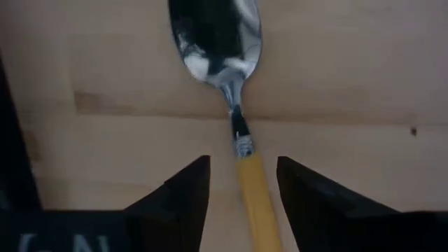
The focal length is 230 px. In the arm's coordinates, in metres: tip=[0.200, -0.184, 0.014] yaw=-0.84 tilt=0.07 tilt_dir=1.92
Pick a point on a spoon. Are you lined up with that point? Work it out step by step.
Spoon: at (231, 91)
Where the gripper would land: (246, 153)
Gap right in the picture ≈ -0.008 m
Gap up in the picture ≈ 0.034 m
Picture right, in the arm's axes = (cos(yaw), sin(yaw)) = (cos(-0.84), sin(-0.84)) = (0.667, -0.745)
Picture up, in the arm's axes = (-sin(yaw), cos(yaw)) = (0.745, 0.667)
Move = gap right · picture right + gap up · picture up = -0.008 · (0.667, -0.745) + 0.034 · (0.745, 0.667) = (0.020, 0.029) m
Goal = tip + move = (0.200, -0.184) + (0.020, 0.029) = (0.220, -0.155) m
Length of the move = √(0.020² + 0.029²) = 0.035 m
Lined up (within 0.02 m)? 0.035 ≥ 0.02, so no
